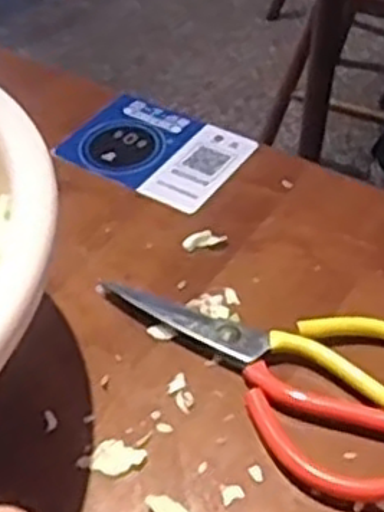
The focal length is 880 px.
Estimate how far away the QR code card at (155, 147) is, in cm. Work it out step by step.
Endpoints: (55, 152), (257, 143)
Physical size ≈ 14.5 cm
Apparent size = sqrt((257 - 55)^2 + (152 - 143)^2) = 202 px
Depth = focal length * physical size / apparent size = 880 * 14.5 / 202 = 63.2 cm
